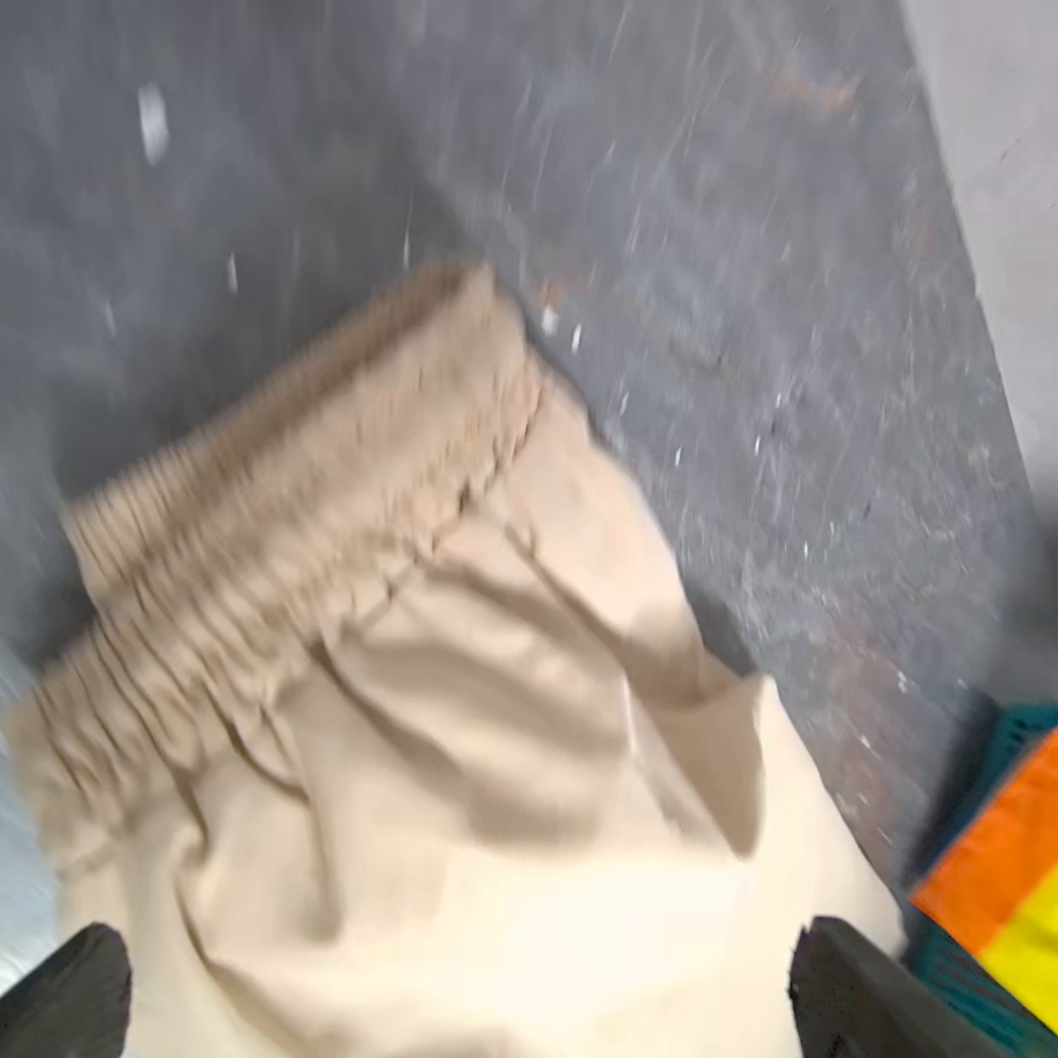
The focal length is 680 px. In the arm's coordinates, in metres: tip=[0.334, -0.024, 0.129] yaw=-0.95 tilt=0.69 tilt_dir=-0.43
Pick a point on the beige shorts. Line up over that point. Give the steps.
Beige shorts: at (461, 847)
Spot straight below the gripper: (275, 801)
Gap right in the image ≈ 0.036 m
Gap up in the image ≈ -0.013 m
Image right, in the arm's axes = (cos(yaw), sin(yaw)) = (cos(-0.95), sin(-0.95)) = (0.582, -0.813)
Image up, in the arm's axes = (-sin(yaw), cos(yaw)) = (0.813, 0.582)
Move = gap right * image right + gap up * image up = 0.036 * (0.582, -0.813) + (-0.013) * (0.813, 0.582) = (0.010, -0.037) m
New position = tip + move = (0.334, -0.024) + (0.010, -0.037) = (0.344, -0.061) m
Distance to move = sqrt(0.010^2 + (-0.037)^2) = 0.038 m
Lined up already (within 0.02 m)? 0.038 >= 0.02, so no
